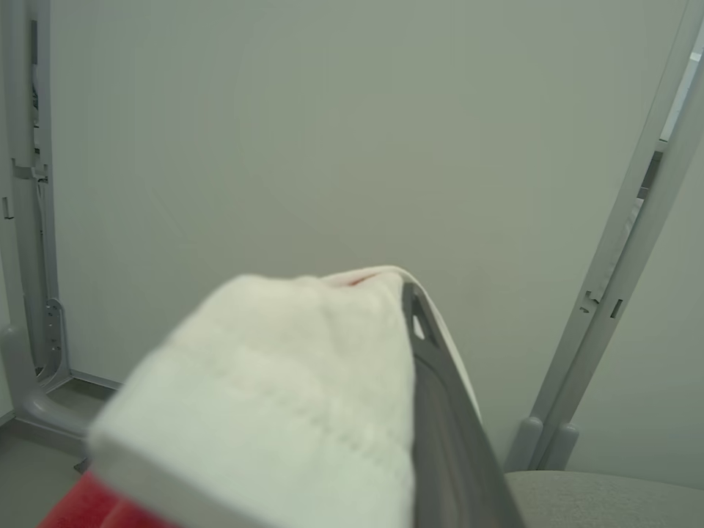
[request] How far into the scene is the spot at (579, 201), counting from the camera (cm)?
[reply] 53.4cm
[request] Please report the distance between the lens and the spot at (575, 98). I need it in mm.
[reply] 493mm
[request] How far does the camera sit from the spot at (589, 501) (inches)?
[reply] 13.7in
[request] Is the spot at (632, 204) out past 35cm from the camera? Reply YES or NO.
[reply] YES
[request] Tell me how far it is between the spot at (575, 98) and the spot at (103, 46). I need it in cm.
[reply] 72.5cm
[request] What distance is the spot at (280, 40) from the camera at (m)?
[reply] 0.527m
